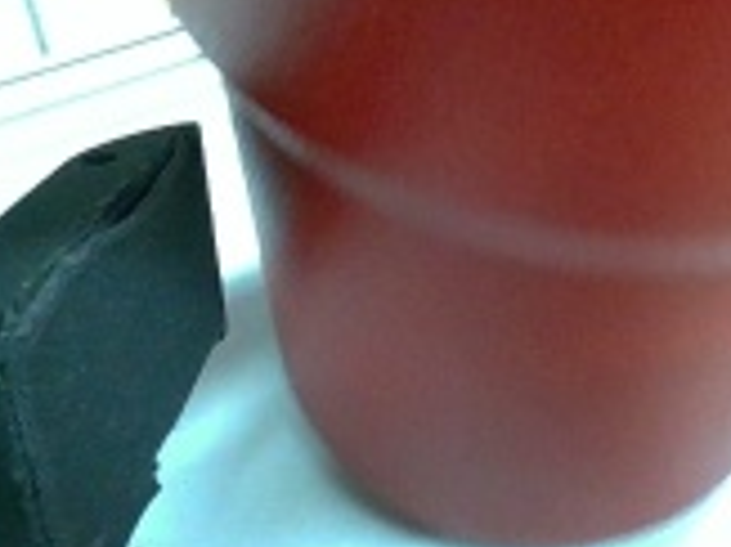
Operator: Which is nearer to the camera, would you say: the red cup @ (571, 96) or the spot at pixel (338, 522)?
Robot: The red cup @ (571, 96) is nearer.
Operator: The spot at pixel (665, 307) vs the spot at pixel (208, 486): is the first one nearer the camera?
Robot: yes
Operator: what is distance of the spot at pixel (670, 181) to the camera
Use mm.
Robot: That's 65 mm.
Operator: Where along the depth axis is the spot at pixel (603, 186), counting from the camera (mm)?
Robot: About 67 mm.
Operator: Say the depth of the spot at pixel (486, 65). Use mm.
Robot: That's 62 mm.
